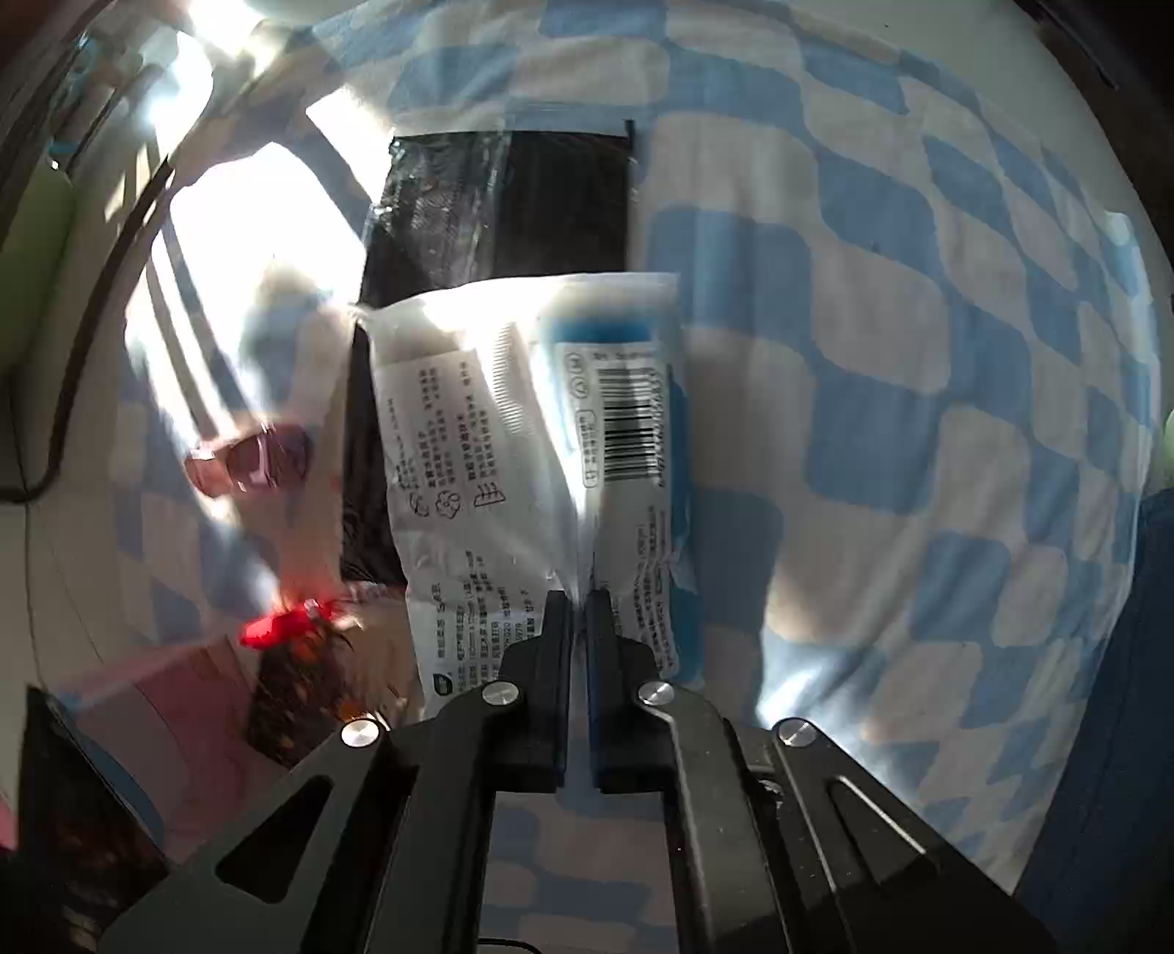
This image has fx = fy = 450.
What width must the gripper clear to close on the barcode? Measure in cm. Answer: Approximately 1.5 cm.
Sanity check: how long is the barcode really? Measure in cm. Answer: Approximately 2.9 cm.
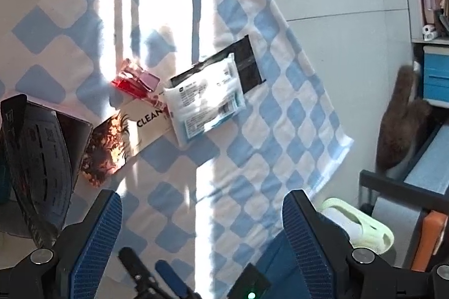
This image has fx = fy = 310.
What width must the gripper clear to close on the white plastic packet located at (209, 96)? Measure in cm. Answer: Approximately 9.6 cm.
